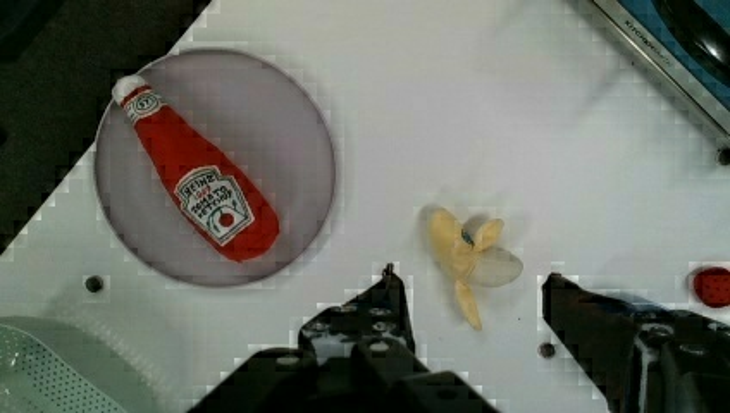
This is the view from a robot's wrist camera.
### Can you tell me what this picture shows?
A robot's black gripper fingers reach over a white table with a toy ketchup bottle on a round plate, a toy peeled banana, and part of a pale green strainer.

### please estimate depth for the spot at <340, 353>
about 4.4 inches

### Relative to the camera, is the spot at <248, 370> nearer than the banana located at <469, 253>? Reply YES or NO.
YES

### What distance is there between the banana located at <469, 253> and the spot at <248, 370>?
about 18.4 inches

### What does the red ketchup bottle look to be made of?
It looks like soft fabric, like a plush toy.

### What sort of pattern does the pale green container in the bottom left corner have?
Rows of small holes

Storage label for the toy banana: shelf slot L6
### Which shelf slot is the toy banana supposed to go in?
Slot L6

